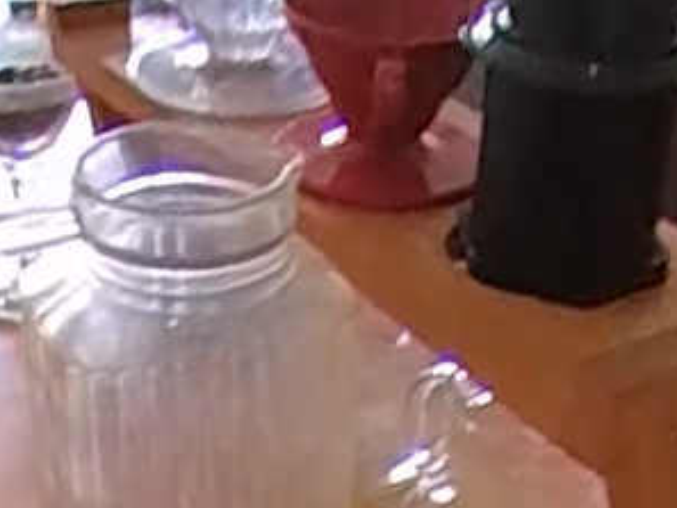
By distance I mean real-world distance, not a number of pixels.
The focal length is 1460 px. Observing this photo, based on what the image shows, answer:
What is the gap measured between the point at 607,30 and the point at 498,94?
4.3 cm

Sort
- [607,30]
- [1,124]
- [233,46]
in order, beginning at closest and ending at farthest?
[607,30], [233,46], [1,124]

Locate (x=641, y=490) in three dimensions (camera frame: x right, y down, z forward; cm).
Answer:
(10.5, 8.2, 50.2)

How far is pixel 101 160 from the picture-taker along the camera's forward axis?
1.696 feet

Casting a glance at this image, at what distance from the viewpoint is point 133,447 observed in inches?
19.47

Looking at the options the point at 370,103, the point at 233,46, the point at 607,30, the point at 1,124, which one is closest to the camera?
the point at 607,30

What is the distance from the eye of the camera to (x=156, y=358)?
1.551ft

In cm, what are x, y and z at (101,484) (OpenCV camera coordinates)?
(-8.3, 8.0, 50.4)

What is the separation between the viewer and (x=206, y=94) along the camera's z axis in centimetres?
69.3

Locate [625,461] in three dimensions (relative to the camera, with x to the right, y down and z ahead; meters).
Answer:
(0.097, 0.070, 0.489)

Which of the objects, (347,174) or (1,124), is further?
(1,124)

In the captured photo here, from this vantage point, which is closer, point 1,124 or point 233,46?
point 233,46

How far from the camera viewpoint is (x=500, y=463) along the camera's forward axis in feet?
2.11

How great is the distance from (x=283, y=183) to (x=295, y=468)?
106 mm

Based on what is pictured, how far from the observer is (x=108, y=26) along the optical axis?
28.82 inches

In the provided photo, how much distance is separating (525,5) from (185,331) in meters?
0.16

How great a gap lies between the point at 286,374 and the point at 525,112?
126 millimetres

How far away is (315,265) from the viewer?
507 mm

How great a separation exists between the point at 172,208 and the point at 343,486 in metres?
0.12

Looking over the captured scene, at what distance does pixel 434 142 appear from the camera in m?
0.63

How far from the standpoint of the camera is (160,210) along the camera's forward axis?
529 mm

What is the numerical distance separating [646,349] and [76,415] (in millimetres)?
191
